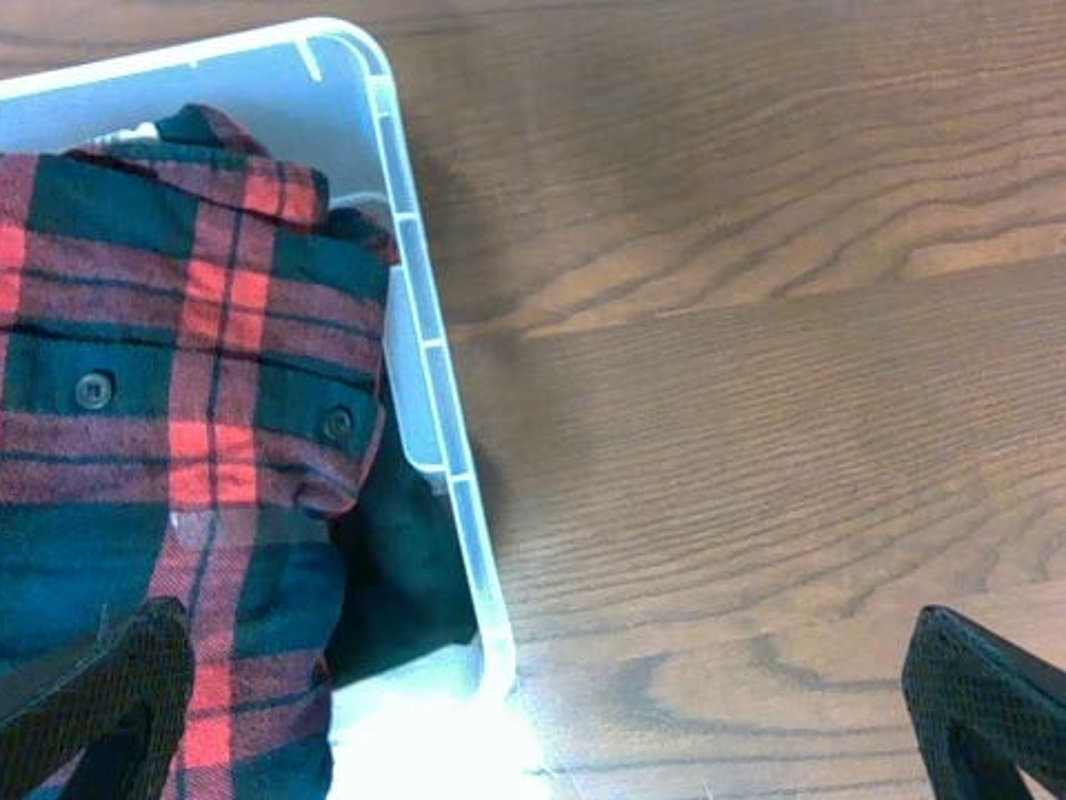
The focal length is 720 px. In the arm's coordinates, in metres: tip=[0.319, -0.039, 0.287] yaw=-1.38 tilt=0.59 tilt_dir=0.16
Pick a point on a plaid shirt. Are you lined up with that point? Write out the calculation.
Plaid shirt: at (114, 296)
Where the gripper would land: (536, 549)
Offset right in the image ≈ -0.151 m
Offset up in the image ≈ 0.093 m
Image right, in the arm's axes = (cos(yaw), sin(yaw)) = (cos(-1.38), sin(-1.38)) = (0.190, -0.982)
Image up, in the arm's axes = (-sin(yaw), cos(yaw)) = (0.982, 0.190)
Move = offset right * image right + offset up * image up = -0.151 * (0.190, -0.982) + 0.093 * (0.982, 0.190) = (0.063, 0.166) m
Goal = tip + move = (0.319, -0.039) + (0.063, 0.166) = (0.382, 0.127) m
Length of the move = sqrt(0.063^2 + 0.166^2) = 0.178 m
Lined up (within 0.02 m)? 0.178 >= 0.02, so no
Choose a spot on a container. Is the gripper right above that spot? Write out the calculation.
Container: at (296, 76)
Where the gripper would land: (536, 549)
Offset right in the image ≈ -0.104 m
Offset up in the image ≈ 0.199 m
Image right, in the arm's axes = (cos(yaw), sin(yaw)) = (cos(-1.38), sin(-1.38)) = (0.190, -0.982)
Image up, in the arm's axes = (-sin(yaw), cos(yaw)) = (0.982, 0.190)
Move = offset right * image right + offset up * image up = -0.104 * (0.190, -0.982) + 0.199 * (0.982, 0.190) = (0.176, 0.140) m
Goal = tip + move = (0.319, -0.039) + (0.176, 0.140) = (0.495, 0.101) m
Length of the move = sqrt(0.176^2 + 0.140^2) = 0.225 m
Lined up (within 0.02 m)? 0.225 >= 0.02, so no
